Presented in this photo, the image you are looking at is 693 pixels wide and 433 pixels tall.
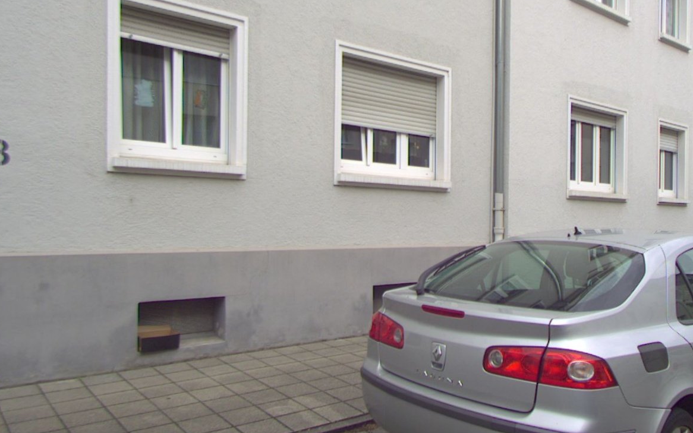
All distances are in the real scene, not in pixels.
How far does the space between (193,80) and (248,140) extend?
849mm

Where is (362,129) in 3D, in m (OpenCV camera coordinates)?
(0.20, -1.03, 7.31)

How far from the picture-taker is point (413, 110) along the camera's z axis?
7727 millimetres

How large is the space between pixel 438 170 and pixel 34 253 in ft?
15.8

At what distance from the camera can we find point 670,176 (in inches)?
460

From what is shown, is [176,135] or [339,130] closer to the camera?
[176,135]

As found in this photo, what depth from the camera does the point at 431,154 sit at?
315 inches

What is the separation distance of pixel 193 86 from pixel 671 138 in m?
9.54

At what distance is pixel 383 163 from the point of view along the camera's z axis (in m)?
7.56

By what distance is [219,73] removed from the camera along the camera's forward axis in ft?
20.7

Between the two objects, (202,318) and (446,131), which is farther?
(446,131)

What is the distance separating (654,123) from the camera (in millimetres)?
10623

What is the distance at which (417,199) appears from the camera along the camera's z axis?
755cm

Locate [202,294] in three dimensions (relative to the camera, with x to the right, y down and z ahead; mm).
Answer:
(-1363, 726, 5878)

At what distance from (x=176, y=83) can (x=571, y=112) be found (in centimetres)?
603

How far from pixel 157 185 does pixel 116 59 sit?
1.13m

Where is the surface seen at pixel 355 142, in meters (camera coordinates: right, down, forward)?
(0.13, -0.91, 7.56)

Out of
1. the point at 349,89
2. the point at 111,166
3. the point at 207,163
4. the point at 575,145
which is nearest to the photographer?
the point at 111,166

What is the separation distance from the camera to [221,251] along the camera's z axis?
600 cm

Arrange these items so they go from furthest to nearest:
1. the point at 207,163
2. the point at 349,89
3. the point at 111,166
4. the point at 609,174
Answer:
1. the point at 609,174
2. the point at 349,89
3. the point at 207,163
4. the point at 111,166

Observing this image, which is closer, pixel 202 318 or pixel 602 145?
pixel 202 318

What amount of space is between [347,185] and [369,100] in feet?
3.66

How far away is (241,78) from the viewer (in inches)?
245
